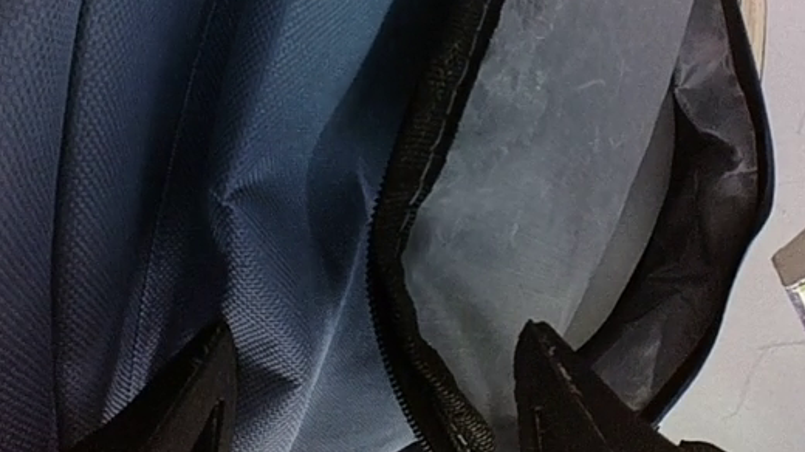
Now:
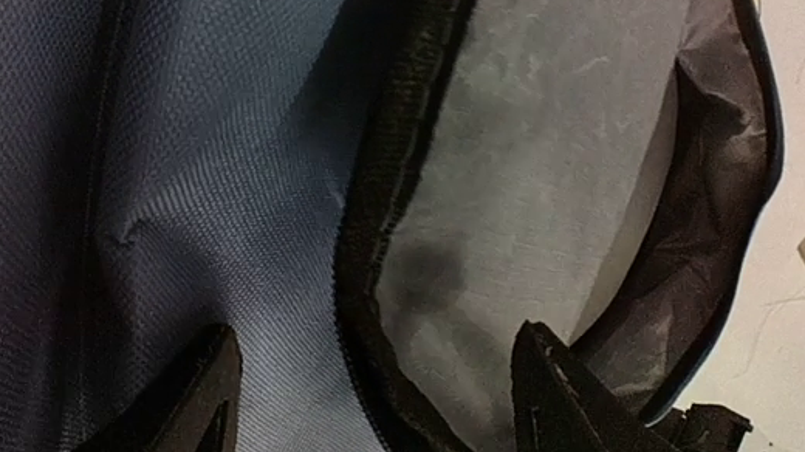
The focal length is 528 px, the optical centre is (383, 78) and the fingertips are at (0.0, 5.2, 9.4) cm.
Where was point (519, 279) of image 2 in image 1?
[519, 267]
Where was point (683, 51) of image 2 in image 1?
[681, 90]
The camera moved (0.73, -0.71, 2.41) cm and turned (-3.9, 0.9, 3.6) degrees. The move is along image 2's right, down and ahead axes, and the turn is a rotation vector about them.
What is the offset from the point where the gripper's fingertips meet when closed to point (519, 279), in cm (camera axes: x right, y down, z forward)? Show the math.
In image 1: (519, 267)
Lens distortion: noticeable, but triangulation still works here
With the camera's turn undone = (519, 267) rotated by (3.9, -0.9, -3.6) degrees = (518, 218)
Parallax in y = 218 - 279 = -61 px
Pixels from centre = 218 - 78 = 140 px
Depth = (focal length × move down - pixels from centre × move ahead) / parallax = (528 × (-0.71) - 140 × 2.41) / (-61) = (-374.88 - 337.4) / (-61) = -712.28 / (-61) = 11.7 cm
Right of the camera ≈ 3.2 cm
Down from the camera ≈ 4.8 cm
Offset = (right, down, depth) - fingertips = (3.2, 4.8, 11.7) - (0.0, 5.2, 9.4) = (3.2, -0.4, 2.3) cm
Between the fingers? no
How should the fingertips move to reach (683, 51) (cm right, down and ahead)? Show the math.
In image 1: (681, 90)
Lens distortion: too large to triangulate
Depth by eye ≈ 27.2 cm
Right of the camera ≈ 17.4 cm
Down from the camera ≈ -1.6 cm
Offset = (right, down, depth) - fingertips = (17.4, -1.6, 27.2) - (0.0, 5.2, 9.4) = (17.4, -6.8, 17.8) cm
Between the fingers? no
